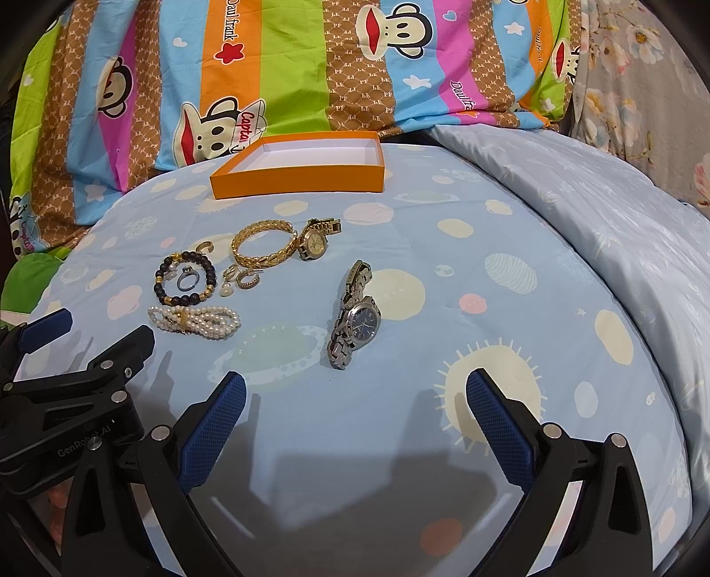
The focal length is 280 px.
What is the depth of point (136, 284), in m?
0.191
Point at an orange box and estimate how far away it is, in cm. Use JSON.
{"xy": [319, 155], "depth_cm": 39.7}
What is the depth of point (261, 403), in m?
0.127
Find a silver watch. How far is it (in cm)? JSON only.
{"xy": [358, 319], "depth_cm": 14.8}
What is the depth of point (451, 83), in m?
0.492
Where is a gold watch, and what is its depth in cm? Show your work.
Position in the image: (311, 243)
Opposite edges: (304, 227), (327, 244)
Apparent size = sqrt((327 - 304)^2 + (244 - 227)^2) = 29 px
Real size: about 2.3 cm
Distance = focal length * real size / apparent size = 280 * 2.3 / 29 = 22.2 cm
